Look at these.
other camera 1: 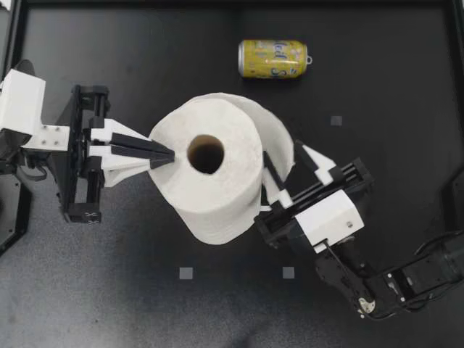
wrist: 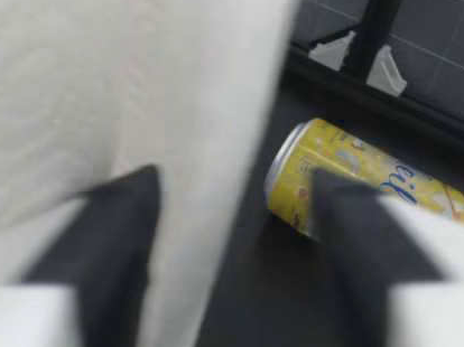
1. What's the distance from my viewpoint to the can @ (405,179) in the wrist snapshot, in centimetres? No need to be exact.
41 centimetres.
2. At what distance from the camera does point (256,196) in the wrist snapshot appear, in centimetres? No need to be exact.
46 centimetres.
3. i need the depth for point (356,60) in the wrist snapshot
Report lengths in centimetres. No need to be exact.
57 centimetres.
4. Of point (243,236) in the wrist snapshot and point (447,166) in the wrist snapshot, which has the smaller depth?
Point (243,236) in the wrist snapshot.
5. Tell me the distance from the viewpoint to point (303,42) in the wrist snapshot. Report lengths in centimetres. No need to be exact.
59 centimetres.
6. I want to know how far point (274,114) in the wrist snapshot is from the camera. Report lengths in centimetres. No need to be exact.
54 centimetres.
